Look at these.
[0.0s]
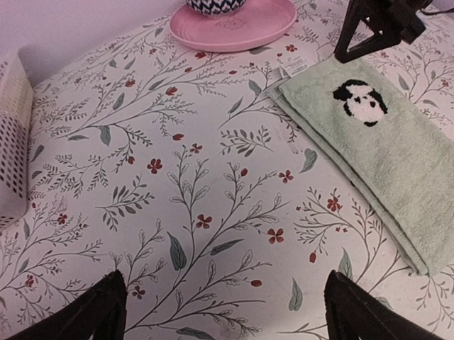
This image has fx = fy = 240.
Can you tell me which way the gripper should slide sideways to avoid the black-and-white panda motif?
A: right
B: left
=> B
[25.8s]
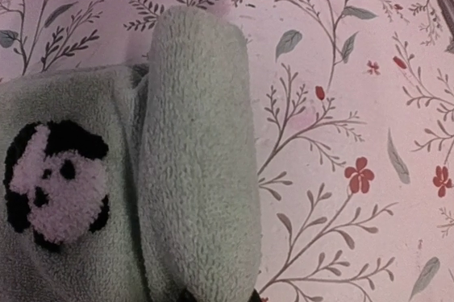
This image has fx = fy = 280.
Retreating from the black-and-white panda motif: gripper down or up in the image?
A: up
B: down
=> B
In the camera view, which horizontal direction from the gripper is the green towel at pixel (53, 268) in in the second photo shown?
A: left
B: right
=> A
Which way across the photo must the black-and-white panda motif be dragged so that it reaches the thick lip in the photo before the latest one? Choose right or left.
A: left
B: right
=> A
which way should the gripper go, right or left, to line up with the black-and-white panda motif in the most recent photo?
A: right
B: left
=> B
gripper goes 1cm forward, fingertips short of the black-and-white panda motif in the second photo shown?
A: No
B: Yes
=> B
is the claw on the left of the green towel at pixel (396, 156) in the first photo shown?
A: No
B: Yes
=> B
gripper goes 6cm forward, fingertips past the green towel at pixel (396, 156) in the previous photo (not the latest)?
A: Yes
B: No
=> B
